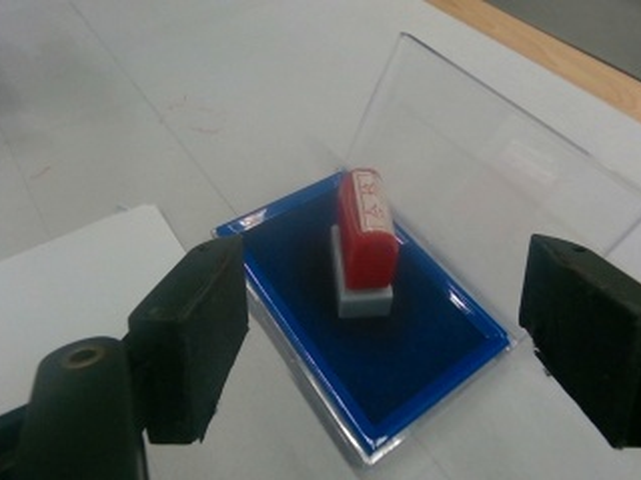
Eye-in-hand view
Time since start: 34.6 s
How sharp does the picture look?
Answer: Slightly soft and grainy
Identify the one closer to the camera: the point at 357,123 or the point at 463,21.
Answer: The point at 357,123.
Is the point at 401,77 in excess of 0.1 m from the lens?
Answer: Yes.
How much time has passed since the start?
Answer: 34.6 seconds
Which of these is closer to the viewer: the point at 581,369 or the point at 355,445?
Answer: The point at 581,369.
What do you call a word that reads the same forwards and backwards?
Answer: It is called a palindrome.
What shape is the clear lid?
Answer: Flat and rectangular
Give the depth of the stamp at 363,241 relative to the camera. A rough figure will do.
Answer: 0.16 m.
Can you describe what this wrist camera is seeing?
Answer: A red stamp with a pale base is sitting on a blue ink pad in a clear case with its lid open. The case is on a whitish surface, with what looks like a sheet of paper to the left. Dark gripper fingers show at the left and right edges.
